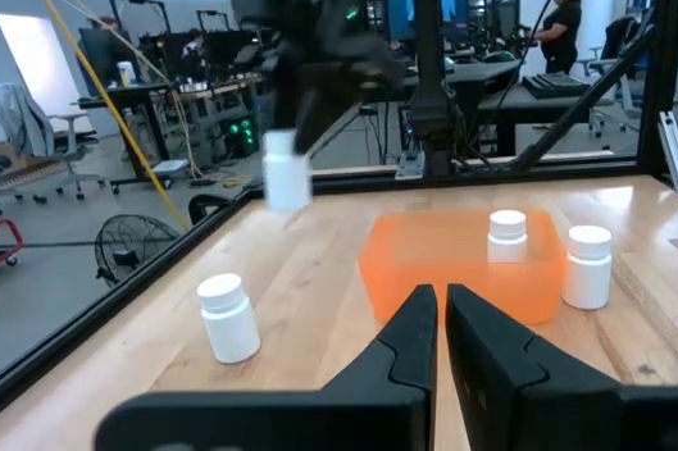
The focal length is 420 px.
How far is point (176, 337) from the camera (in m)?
0.405
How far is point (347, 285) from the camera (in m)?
0.468
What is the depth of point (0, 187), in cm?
376.5
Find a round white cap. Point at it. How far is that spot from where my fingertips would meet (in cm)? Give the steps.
Where the fingertips would meet: pixel (436, 297), depth ≈ 11.0 cm
Round white cap: pixel (590, 238), depth ≈ 36.7 cm
Ahead = object depth − fingertip depth = 36.7 − 11.0 = 25.7 cm
Right of the fingertips ≈ 16.0 cm
Down from the fingertips ≈ -0.6 cm
Distance = √(ahead² + right² + down²) = √(25.7² + 16.0² + (-0.6)²) = 30.3 cm
